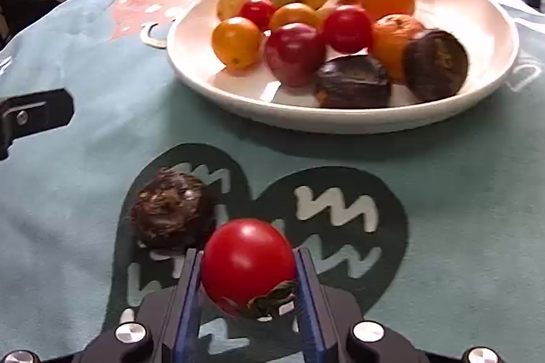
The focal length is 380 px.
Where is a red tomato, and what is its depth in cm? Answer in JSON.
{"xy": [248, 266], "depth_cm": 10.5}
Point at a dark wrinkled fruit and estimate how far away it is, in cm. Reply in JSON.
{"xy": [172, 207], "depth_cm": 17.0}
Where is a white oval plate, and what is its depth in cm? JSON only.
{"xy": [493, 32], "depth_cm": 22.6}
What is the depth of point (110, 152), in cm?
23.3
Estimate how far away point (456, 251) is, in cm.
14.7
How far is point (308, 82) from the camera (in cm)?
22.5
